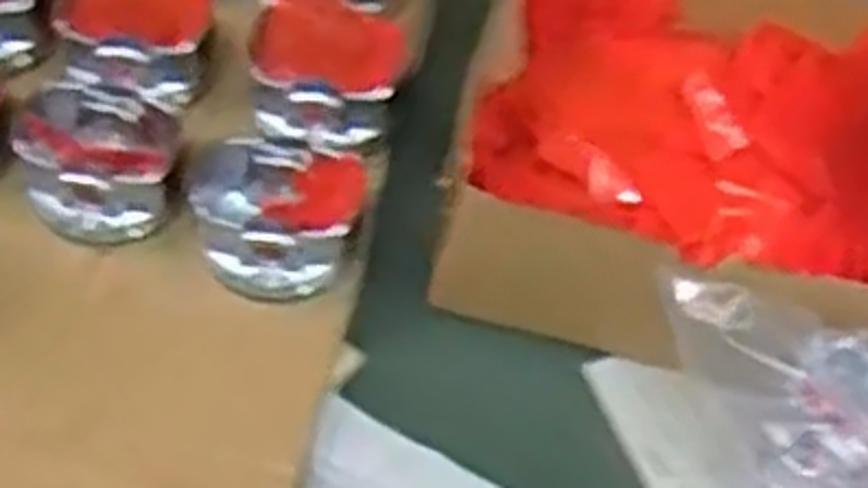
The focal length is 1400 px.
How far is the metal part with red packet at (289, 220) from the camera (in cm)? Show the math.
Edge pixels: (186, 197), (370, 197)
True span ≈ 8.0 cm
Apparent span = 370 − 186 = 184 px
Distance = focal length × true span / apparent span = 1400 × 8.0 / 184 = 60.9 cm
